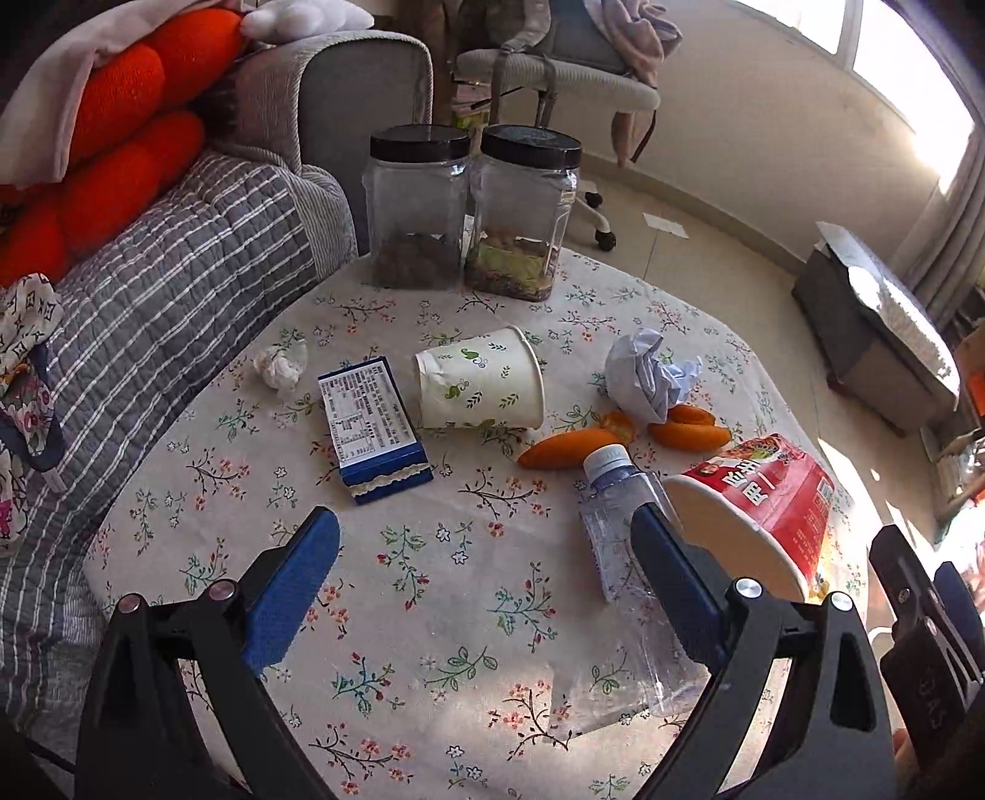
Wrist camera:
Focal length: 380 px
> To centre the red noodle cup at (757,504) by trimming the frame, which side should I trim, left or right?
Left
> Poking the paper cup at (480,381) so it drifts toward the red noodle cup at (757,504): right or left side, as the camera sees it?
Left
